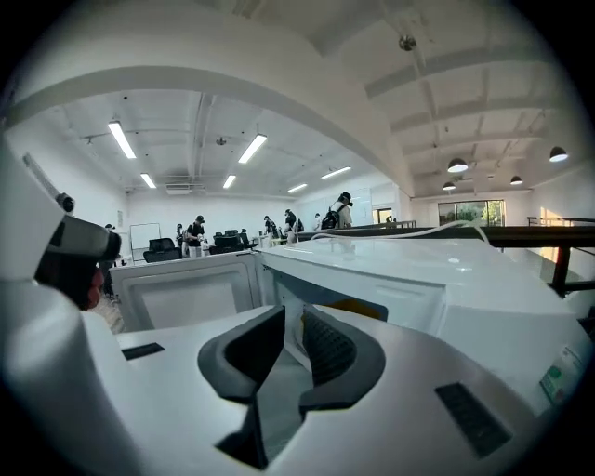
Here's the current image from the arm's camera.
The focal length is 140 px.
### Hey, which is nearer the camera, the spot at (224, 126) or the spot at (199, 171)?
The spot at (224, 126) is nearer.

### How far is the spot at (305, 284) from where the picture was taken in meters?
Roughly 0.42 m from the viewpoint.

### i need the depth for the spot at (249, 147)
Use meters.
The spot at (249, 147) sits about 2.59 m away.

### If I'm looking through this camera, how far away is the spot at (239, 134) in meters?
That's 3.05 m.

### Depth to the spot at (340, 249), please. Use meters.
It's roughly 0.24 m from the lens.

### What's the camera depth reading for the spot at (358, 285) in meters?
It's roughly 0.13 m from the lens.

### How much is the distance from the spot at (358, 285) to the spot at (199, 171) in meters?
I'd say 5.96 m.

